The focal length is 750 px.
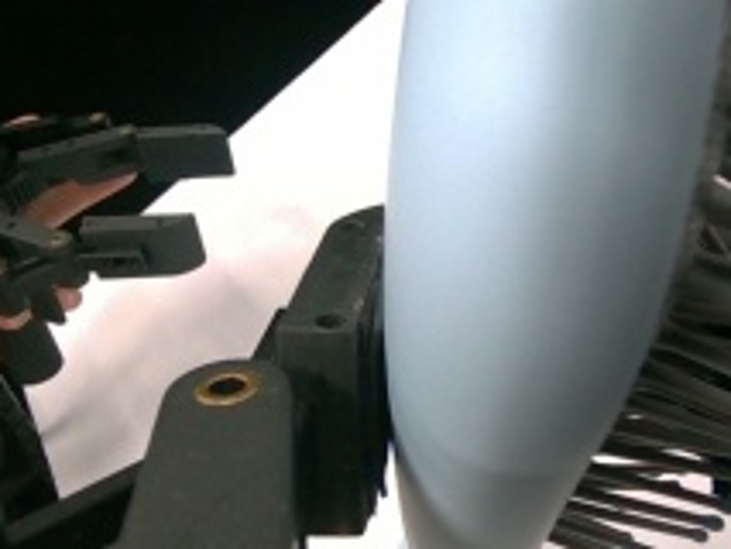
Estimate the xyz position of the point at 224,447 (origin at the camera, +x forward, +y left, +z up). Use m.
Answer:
(0.068, 0.012, -0.015)

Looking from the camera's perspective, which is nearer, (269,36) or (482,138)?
(482,138)

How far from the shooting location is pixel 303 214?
1.468 ft

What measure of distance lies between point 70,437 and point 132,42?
81.5 centimetres

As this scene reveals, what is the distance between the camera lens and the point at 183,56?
1143mm

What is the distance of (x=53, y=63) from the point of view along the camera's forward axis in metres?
1.063

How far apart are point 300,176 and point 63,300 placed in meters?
0.187

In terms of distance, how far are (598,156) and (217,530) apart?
0.040 metres

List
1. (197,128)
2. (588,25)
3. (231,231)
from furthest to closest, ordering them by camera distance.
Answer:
1. (231,231)
2. (197,128)
3. (588,25)

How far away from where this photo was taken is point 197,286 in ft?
1.500

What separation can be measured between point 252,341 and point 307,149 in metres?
0.167

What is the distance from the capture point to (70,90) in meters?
1.086

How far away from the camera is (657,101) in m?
0.047

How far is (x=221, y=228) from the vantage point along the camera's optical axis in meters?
0.492

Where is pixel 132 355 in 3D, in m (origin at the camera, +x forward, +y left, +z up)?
(0.445, 0.129, -0.045)

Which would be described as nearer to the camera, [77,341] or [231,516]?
[231,516]

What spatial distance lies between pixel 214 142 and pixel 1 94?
0.829m

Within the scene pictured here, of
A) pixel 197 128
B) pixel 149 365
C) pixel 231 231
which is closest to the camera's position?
pixel 197 128

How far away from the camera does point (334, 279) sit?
9.0 centimetres

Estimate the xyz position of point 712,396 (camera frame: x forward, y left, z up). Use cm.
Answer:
(7.2, -3.5, -1.2)

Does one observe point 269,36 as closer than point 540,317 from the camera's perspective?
No

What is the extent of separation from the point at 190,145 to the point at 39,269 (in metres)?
0.090

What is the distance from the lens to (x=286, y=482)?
0.209 feet
